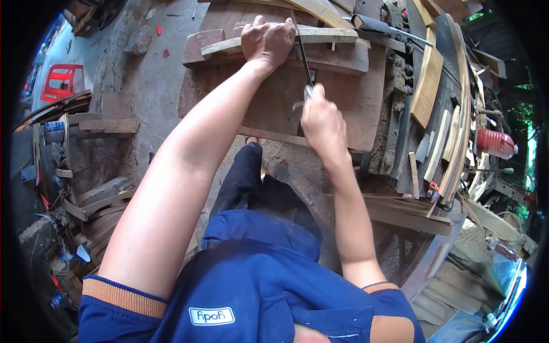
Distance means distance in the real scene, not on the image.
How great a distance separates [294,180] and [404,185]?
838mm

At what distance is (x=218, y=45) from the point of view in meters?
0.26

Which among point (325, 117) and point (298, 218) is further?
point (298, 218)

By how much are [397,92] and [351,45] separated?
283mm

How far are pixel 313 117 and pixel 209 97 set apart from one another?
0.15m

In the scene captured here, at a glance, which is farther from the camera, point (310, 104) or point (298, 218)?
point (298, 218)

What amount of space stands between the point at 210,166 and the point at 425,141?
1.974ft

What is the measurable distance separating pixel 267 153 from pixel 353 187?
971mm

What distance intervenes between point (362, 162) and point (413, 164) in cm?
19.0

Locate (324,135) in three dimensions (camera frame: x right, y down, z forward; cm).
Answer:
(6.8, -5.6, 25.6)

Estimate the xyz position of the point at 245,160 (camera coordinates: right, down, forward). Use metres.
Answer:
(-0.137, -0.051, 0.694)

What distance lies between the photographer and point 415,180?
437 mm

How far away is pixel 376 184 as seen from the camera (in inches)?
50.76

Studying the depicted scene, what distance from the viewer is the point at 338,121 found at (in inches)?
10.33

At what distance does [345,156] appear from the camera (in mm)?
257

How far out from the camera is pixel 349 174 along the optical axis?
26.1cm

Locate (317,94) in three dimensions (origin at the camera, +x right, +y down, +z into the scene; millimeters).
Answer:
(62, -128, 263)

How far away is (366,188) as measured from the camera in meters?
1.34

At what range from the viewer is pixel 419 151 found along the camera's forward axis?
0.43 m

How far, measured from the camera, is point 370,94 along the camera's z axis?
346 millimetres
